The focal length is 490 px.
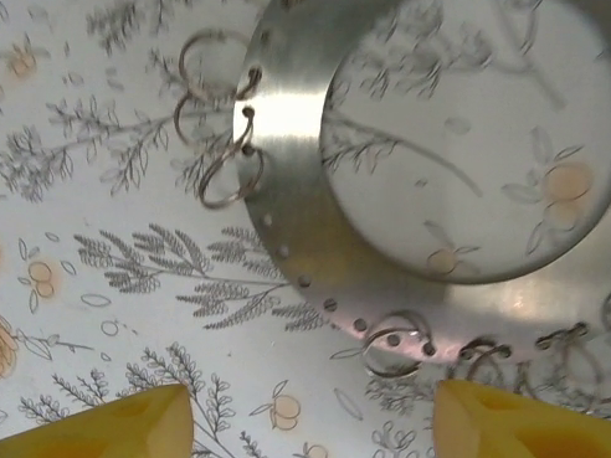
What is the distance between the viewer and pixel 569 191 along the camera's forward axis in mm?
140

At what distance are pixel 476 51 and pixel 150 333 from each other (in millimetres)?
140

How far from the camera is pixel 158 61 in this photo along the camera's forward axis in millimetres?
151

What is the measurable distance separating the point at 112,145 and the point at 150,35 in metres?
0.038

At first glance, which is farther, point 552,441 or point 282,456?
point 282,456

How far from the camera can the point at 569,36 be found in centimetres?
13.1

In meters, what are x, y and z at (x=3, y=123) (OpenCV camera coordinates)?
(-0.104, -0.036, 0.165)

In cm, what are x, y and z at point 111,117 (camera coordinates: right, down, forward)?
(-6.4, -3.7, 15.8)

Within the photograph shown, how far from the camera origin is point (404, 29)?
138 mm

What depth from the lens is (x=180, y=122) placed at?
154 mm

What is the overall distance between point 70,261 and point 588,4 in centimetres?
18.1

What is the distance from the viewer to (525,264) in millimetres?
146

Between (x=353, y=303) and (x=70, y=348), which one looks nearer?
(x=353, y=303)

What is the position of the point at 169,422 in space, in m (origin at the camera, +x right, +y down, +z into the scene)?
(-0.022, 0.032, 0.080)

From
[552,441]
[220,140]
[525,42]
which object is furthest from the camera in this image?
[220,140]

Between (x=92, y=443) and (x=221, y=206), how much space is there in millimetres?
95

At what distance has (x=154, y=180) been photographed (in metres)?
0.160

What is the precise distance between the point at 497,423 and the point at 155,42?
13.9 centimetres

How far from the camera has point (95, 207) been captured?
0.543 ft

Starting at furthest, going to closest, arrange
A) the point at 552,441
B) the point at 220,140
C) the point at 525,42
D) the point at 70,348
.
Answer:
1. the point at 70,348
2. the point at 220,140
3. the point at 525,42
4. the point at 552,441

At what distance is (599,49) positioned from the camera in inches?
5.14

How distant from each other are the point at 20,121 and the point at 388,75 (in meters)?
0.124
